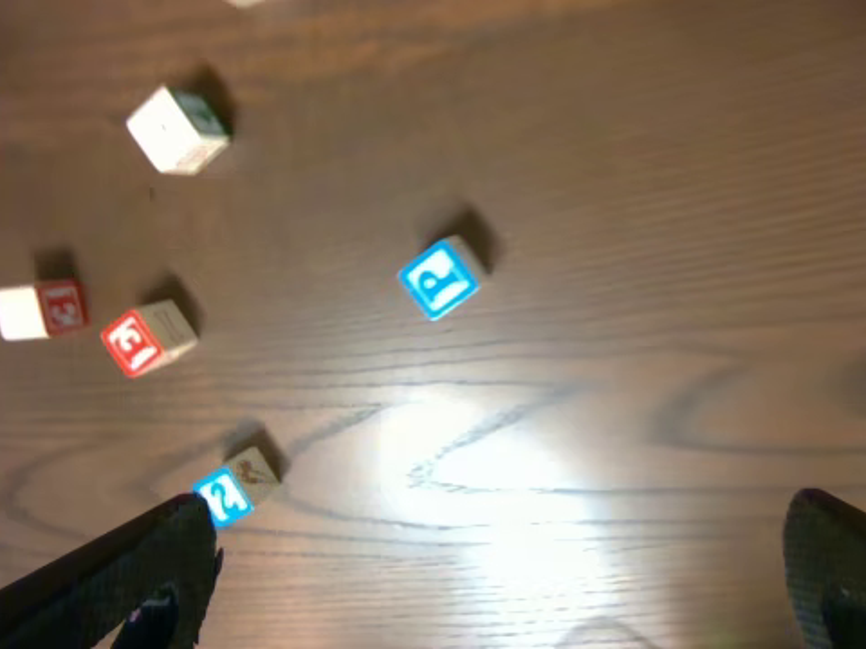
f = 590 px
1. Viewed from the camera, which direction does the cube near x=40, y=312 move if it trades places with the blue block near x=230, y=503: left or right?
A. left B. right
B. right
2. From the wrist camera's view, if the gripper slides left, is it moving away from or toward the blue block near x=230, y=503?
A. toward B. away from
A. toward
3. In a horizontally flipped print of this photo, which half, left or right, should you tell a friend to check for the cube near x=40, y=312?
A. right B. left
A. right
